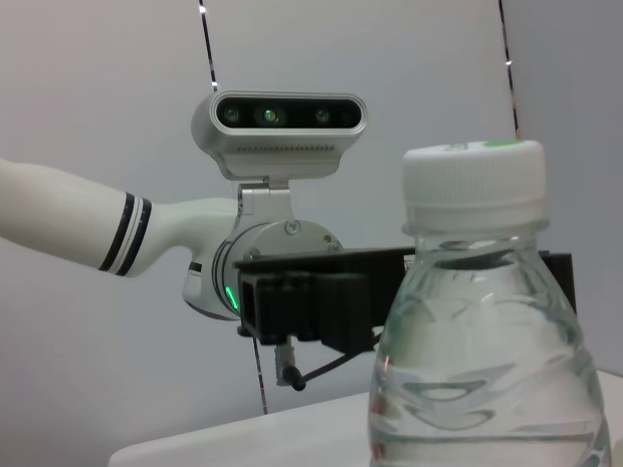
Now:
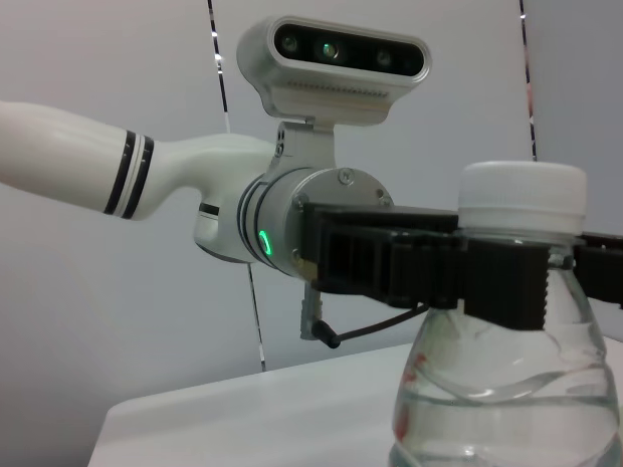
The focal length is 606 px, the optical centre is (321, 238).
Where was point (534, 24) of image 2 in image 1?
[521, 70]
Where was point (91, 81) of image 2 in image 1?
[96, 131]
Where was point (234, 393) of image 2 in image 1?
[237, 435]
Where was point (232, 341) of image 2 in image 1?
[234, 384]
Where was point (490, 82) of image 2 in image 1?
[480, 126]
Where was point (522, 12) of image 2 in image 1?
[507, 58]
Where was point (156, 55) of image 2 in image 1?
[158, 105]
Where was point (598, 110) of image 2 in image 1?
[584, 151]
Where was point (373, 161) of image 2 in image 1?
[369, 202]
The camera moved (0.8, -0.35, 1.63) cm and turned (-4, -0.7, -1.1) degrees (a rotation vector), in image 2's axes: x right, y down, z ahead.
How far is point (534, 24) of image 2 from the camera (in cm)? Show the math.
Same point in image 1: (521, 70)
Lens distortion: small
Corrected for the turn = (521, 70) rotated by (4, 0.7, 1.1) degrees = (537, 27)
Parallax in x = 537 - 534 = 3 px, too small to triangulate
Depth by eye: about 80.3 cm
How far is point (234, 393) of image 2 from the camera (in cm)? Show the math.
Same point in image 1: (237, 435)
Lens distortion: small
Corrected for the turn = (237, 435) rotated by (4, 0.7, 1.1) degrees = (243, 387)
Parallax in x = 243 - 234 = 9 px, too small to triangulate
Depth by eye: about 73.1 cm
